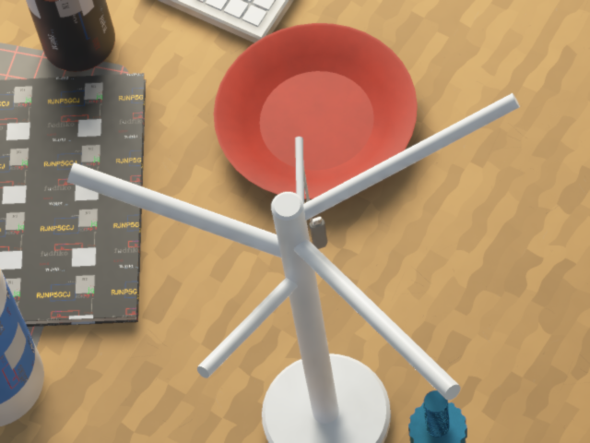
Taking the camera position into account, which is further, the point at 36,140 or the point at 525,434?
the point at 36,140

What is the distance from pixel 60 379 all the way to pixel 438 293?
0.32m

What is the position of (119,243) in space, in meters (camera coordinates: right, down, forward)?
(-0.148, 0.018, 1.861)

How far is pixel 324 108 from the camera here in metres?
1.91

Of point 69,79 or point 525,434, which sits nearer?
point 525,434

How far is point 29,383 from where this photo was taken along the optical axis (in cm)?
178.4

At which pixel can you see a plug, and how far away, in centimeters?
[318, 233], 172.2 centimeters

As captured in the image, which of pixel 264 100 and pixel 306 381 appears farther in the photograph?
pixel 264 100

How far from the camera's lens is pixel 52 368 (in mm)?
1825

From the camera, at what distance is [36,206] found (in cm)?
188.4

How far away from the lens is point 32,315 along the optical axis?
1836mm

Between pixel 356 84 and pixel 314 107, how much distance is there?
0.139 feet

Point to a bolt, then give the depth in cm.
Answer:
(437, 422), 141.3 cm

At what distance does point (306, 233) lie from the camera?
4.884ft

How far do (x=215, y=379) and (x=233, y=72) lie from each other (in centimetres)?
28.3

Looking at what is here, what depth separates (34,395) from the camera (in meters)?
1.80

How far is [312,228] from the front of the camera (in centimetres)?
171.3

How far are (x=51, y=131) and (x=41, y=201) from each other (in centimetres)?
6.9

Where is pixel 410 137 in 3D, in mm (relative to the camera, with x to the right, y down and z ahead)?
(98, -72, 1872)
